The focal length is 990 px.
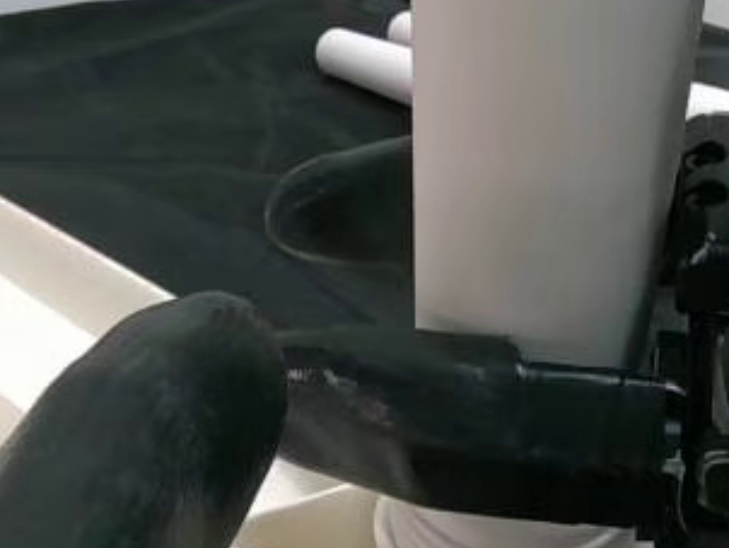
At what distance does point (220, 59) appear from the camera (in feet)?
1.694

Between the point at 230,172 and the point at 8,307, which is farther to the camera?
the point at 230,172

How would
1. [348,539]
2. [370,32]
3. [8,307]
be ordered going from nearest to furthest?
1. [348,539]
2. [8,307]
3. [370,32]

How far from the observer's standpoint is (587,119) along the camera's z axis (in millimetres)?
123

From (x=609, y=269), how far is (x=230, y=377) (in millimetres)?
66

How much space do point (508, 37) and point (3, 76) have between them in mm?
422

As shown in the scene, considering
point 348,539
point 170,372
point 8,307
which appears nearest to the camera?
point 170,372

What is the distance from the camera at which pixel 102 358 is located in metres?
0.082

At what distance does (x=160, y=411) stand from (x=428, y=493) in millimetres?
64

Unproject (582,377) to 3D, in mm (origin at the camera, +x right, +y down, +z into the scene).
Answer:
(29, 14, 128)

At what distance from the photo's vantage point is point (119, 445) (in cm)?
6.9

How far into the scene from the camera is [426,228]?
0.143 metres

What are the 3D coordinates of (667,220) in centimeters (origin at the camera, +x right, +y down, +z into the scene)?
(4.4, -0.8, 14.0)

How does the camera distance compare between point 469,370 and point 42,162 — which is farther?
point 42,162

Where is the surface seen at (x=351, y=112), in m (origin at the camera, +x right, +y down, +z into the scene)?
(-0.006, -0.075, 0.455)

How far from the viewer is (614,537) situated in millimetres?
162

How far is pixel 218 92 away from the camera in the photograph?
47.5cm

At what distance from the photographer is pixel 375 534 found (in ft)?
0.599

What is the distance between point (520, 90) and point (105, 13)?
1.645 feet

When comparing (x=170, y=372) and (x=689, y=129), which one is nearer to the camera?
(x=170, y=372)

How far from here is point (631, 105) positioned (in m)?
0.123

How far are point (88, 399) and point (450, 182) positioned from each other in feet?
0.236

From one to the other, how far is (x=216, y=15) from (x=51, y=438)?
53.7 cm
